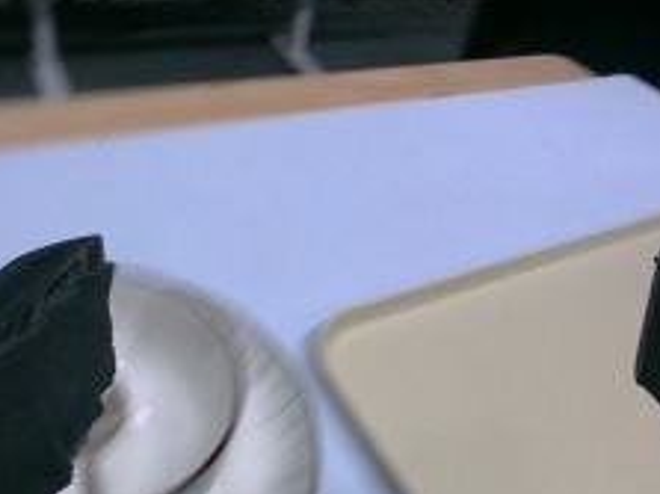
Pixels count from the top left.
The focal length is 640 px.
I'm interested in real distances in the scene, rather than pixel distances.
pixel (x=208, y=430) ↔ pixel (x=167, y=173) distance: 21 centimeters
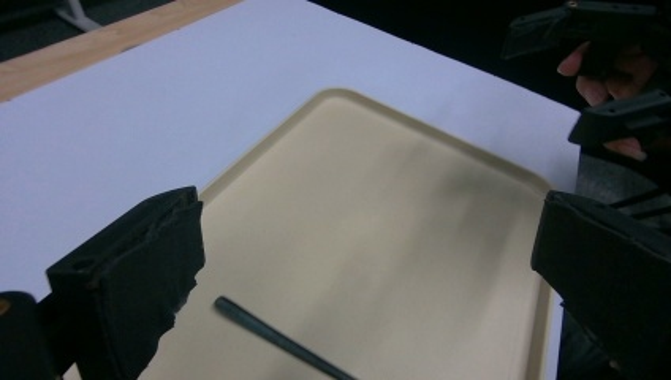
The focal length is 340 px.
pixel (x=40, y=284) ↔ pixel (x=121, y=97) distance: 20 centimeters
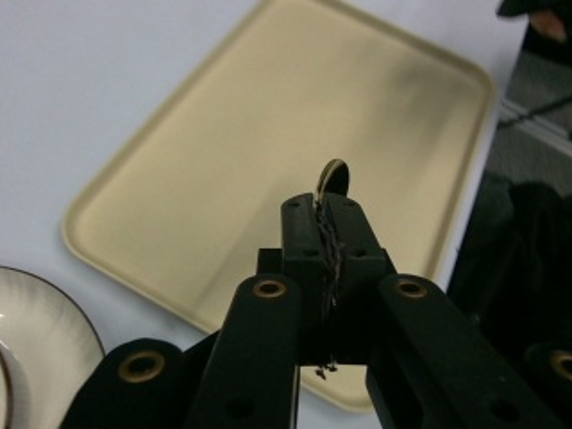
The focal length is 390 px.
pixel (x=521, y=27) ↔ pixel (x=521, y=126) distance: 89 centimeters
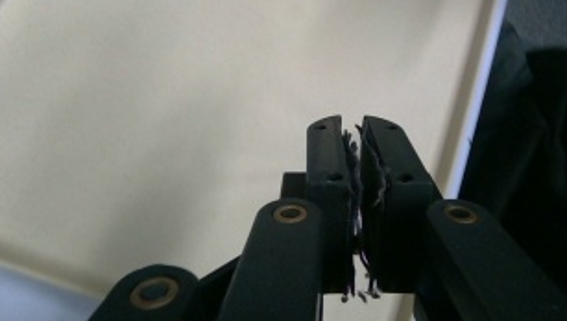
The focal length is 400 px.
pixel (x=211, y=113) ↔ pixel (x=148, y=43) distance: 5 centimeters
